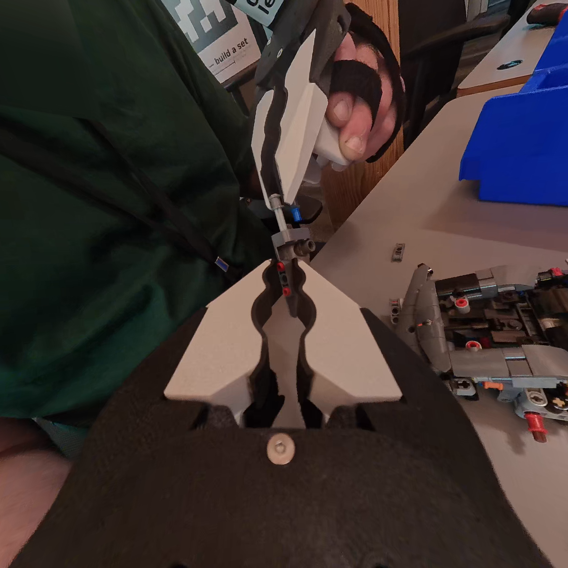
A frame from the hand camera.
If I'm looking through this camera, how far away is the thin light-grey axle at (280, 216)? 0.141 m
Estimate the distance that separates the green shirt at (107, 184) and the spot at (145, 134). 0.059 m
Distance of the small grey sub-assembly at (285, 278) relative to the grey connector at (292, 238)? 0.024 m
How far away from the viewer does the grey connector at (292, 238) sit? 0.140 m
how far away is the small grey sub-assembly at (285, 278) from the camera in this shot 0.146 m
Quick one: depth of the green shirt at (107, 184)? 0.192 m
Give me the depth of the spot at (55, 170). 0.165 m
